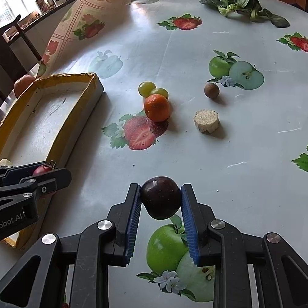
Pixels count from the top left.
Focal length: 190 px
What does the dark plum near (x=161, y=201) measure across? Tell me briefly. That'd be about 24 mm.
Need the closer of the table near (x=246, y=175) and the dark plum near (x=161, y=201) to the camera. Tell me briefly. The dark plum is closer.
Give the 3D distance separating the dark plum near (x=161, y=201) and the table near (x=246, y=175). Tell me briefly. That's roughly 115 mm.
